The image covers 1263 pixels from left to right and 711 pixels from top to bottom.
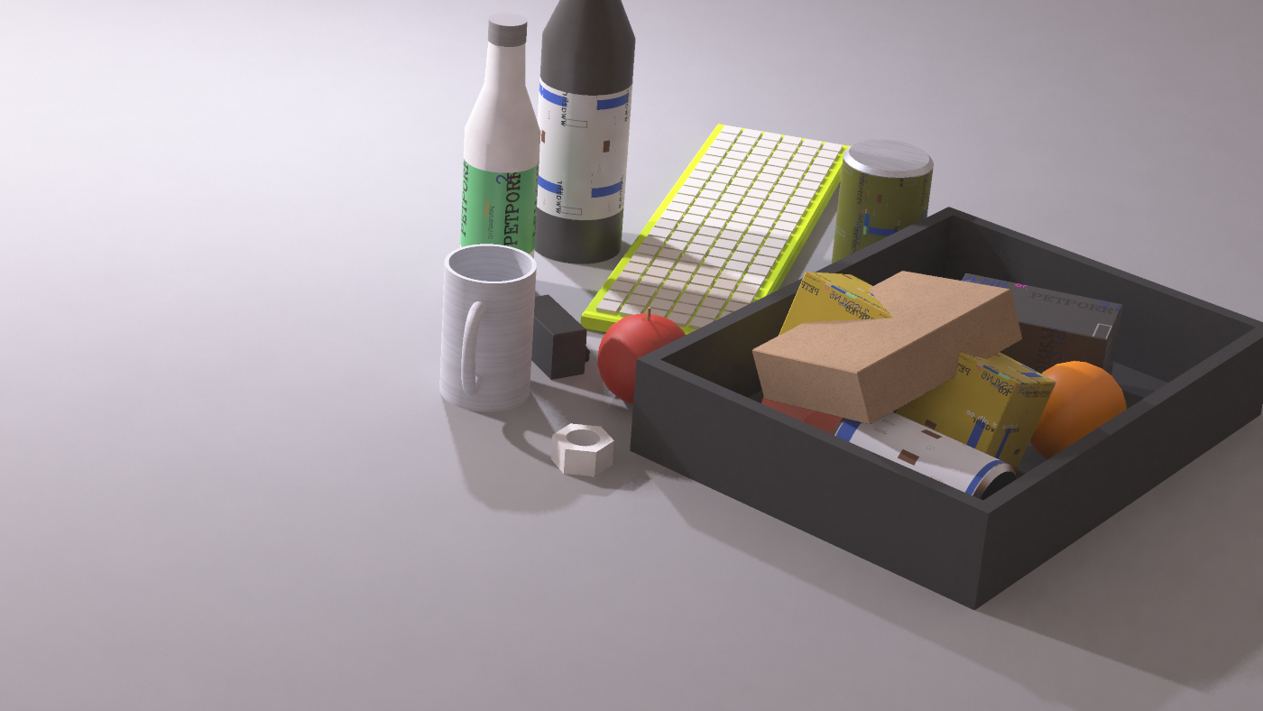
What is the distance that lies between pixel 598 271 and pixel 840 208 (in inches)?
8.09

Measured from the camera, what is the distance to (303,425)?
197.5 centimetres

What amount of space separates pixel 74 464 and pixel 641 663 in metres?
0.45

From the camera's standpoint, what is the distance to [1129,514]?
1937mm

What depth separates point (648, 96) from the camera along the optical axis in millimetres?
2597

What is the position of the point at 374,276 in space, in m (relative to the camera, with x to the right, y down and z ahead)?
(-0.209, -0.064, 2.205)

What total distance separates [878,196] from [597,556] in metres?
0.50

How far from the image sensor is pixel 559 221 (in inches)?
88.09

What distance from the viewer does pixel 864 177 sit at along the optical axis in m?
2.19

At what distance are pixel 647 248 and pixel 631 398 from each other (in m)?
0.26

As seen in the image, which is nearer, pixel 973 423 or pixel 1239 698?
pixel 1239 698

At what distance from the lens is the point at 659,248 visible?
2.25 meters

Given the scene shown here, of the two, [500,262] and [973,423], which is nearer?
[973,423]

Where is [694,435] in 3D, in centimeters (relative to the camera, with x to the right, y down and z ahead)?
(4.4, 5.7, 192.6)

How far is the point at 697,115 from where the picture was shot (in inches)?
100.96

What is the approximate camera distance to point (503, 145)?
6.924 feet

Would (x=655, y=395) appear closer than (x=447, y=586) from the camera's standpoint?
No
